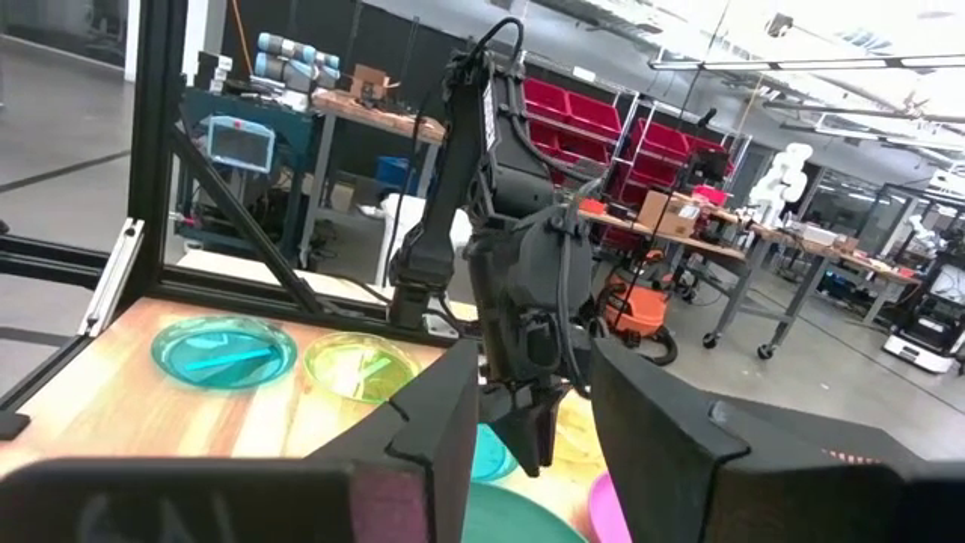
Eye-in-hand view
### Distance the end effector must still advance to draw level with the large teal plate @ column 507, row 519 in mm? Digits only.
256

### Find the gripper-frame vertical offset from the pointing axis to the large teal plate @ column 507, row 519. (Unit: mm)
down: 324

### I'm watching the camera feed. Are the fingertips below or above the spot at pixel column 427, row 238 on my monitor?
below

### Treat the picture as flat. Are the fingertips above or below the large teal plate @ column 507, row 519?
above

